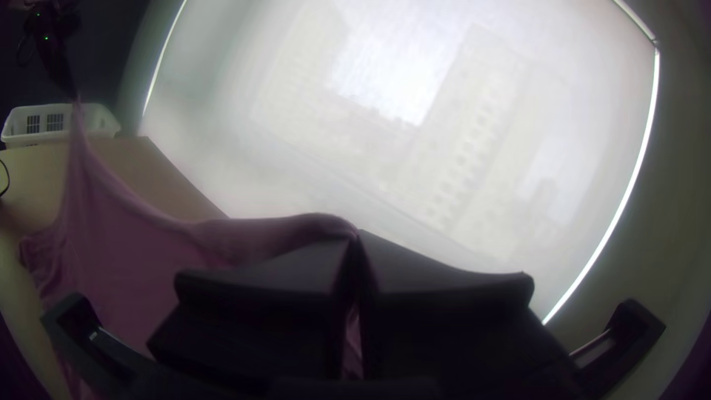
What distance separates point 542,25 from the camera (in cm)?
46.8

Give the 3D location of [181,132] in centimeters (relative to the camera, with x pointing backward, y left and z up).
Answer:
(-84.9, 71.2, 14.9)

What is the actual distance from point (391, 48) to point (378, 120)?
195 mm

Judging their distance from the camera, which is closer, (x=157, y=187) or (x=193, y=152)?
(x=157, y=187)

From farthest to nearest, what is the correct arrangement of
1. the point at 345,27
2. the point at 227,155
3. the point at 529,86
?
the point at 227,155
the point at 345,27
the point at 529,86

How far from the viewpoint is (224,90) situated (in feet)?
2.51

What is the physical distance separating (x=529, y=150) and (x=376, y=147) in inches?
15.86

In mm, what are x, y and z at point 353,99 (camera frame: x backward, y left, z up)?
(-646, 7, 182)

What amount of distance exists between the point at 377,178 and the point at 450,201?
0.650ft

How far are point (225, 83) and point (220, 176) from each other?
12.83 inches

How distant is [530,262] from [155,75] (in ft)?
5.47

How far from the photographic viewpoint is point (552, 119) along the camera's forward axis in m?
0.50

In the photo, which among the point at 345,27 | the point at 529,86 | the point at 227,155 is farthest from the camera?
the point at 227,155

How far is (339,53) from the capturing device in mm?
640

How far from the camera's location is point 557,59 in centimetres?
47.0

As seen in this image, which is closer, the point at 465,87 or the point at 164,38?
the point at 465,87

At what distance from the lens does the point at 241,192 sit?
778 mm

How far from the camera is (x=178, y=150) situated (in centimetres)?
86.2

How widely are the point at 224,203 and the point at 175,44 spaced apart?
2.540 ft

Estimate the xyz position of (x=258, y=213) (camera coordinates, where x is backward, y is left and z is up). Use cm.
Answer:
(-76.5, 31.4, -14.1)

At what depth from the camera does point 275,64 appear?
27.41 inches

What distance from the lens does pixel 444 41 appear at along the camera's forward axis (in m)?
0.56

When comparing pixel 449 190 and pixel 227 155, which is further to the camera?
pixel 227 155
